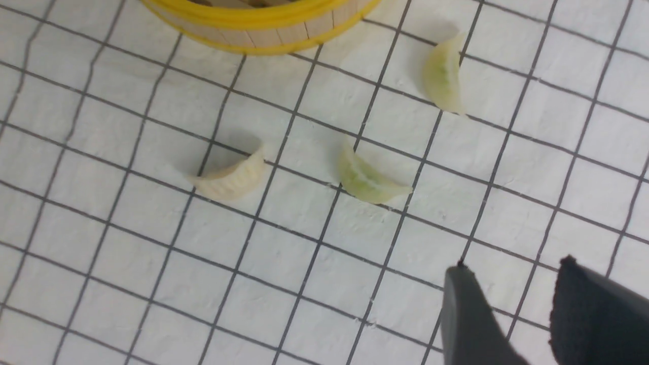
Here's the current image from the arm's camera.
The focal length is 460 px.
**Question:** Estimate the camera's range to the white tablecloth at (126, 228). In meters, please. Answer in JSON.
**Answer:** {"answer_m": 0.326}

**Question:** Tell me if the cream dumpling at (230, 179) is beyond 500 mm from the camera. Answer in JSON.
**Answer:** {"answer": false}

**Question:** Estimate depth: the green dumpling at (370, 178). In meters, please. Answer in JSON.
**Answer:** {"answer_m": 0.299}

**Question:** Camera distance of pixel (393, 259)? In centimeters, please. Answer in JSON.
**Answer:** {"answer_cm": 32.0}

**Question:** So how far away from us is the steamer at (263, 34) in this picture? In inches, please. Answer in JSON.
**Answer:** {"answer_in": 11.3}

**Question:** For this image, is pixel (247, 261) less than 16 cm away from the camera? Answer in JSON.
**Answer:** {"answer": false}

